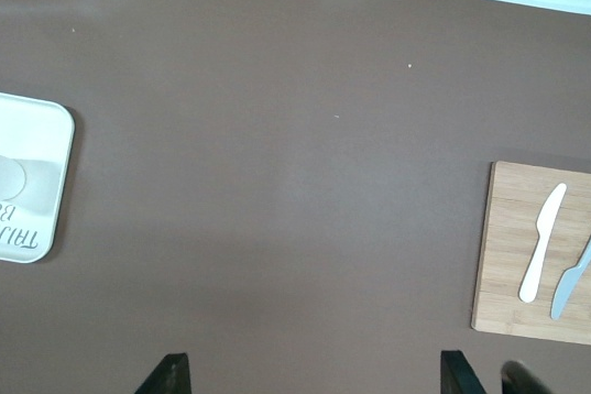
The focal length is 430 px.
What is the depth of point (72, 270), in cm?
57.9
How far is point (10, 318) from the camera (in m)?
0.574
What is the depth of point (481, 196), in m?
0.605
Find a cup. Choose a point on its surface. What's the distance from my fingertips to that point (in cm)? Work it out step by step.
Where the fingertips would meet: at (314, 358), depth ≈ 16.4 cm
Cup: at (6, 173), depth ≈ 57.5 cm
Forward = object depth - fingertip depth = 57.5 - 16.4 = 41.1 cm
Right of the fingertips ≈ -44.8 cm
Down from the fingertips ≈ -10.0 cm
Distance = sqrt(forward^2 + right^2 + down^2) = sqrt(41.1^2 + (-44.8)^2 + (-10.0)^2) = 61.6 cm
